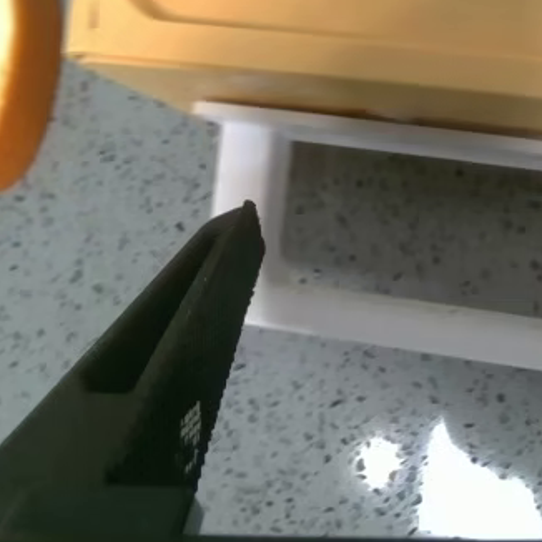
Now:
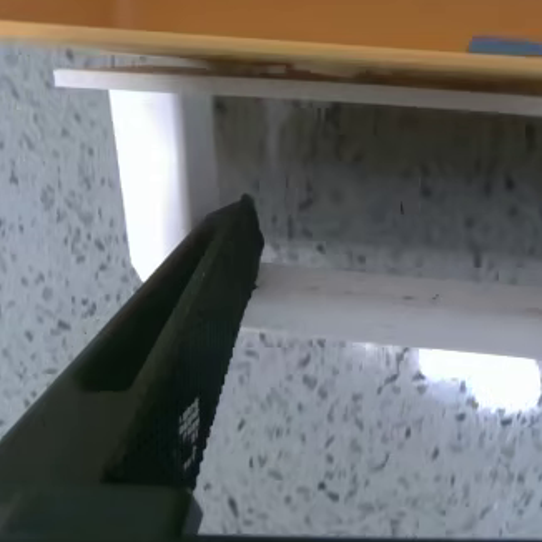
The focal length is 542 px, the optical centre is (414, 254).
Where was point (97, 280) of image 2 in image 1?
hidden
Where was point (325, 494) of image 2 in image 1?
out of view
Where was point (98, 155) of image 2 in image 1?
hidden
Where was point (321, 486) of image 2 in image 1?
out of view
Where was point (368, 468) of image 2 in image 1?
out of view
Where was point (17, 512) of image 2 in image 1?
on the gripper
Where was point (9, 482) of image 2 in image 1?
on the gripper
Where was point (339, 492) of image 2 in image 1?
out of view
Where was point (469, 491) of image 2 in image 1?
out of view
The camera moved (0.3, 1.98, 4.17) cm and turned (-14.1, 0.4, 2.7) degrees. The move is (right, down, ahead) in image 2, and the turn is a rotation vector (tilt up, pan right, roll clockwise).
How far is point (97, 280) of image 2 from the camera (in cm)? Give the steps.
Match in image 1: hidden, so can't triangulate
Depth by eye ≈ 16.1 cm
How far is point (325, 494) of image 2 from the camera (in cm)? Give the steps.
Match in image 1: out of view, so can't triangulate
Depth by eye ≈ 17.6 cm
